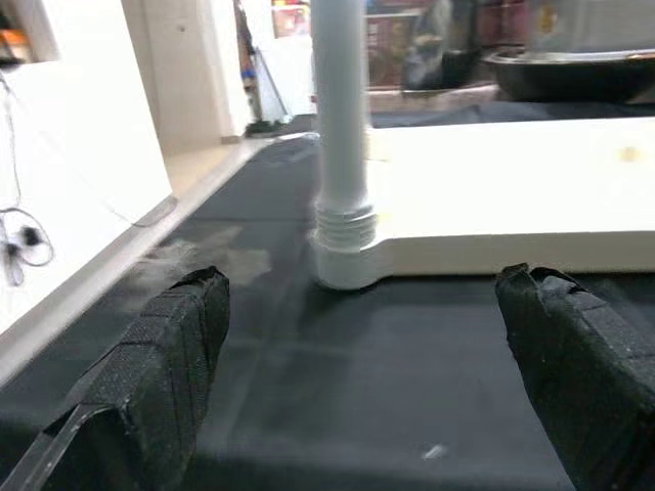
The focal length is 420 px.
The point at (x=230, y=174) sits 485 millimetres from the camera.
The range from the camera to the point at (x=583, y=351) is 71 millimetres.
A string stretched from the point at (x=278, y=407) to the point at (x=279, y=320) would measure 65 millimetres.
In the depth comparison of the point at (x=509, y=91) and the point at (x=279, y=320), the closer one is the point at (x=279, y=320).
Looking through the camera, the point at (x=401, y=248) is about 276 millimetres away.
Measured from the camera, the point at (x=278, y=407) is 197 millimetres away.
The 3D distance between the point at (x=509, y=91) and the point at (x=627, y=473) comes to 864 millimetres.
